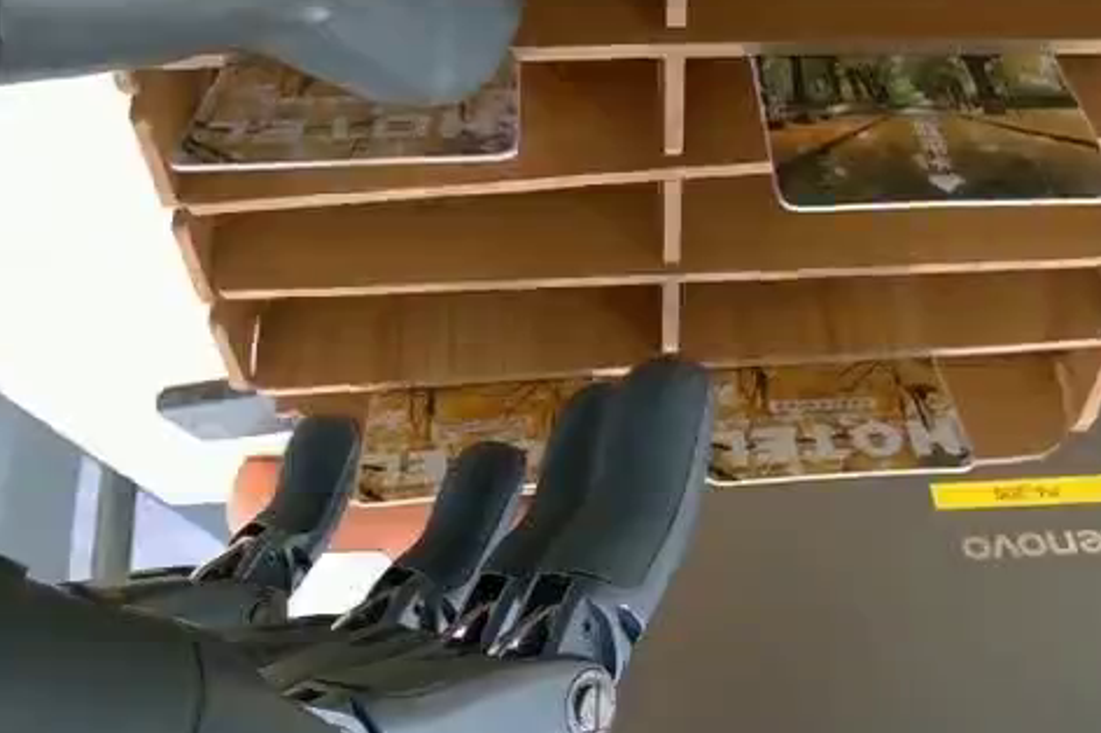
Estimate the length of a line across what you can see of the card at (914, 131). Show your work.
Actual size ≈ 5.3 cm
Edge pixels: (769, 134), (1093, 129)
Size in the image = √((1093 − 769)² + (134 − 129)²) = 324 px
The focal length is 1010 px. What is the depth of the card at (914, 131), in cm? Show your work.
Depth = focal length × actual size ÷ size in the image = 1010 × 5.3 ÷ 324 = 16.5 cm
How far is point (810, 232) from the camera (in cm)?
21.1
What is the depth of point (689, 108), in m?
0.198
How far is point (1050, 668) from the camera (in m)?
0.342
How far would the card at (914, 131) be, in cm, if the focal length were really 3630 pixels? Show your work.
Depth = focal length × actual size ÷ size in the image = 3630 × 5.3 ÷ 324 = 59.4 cm
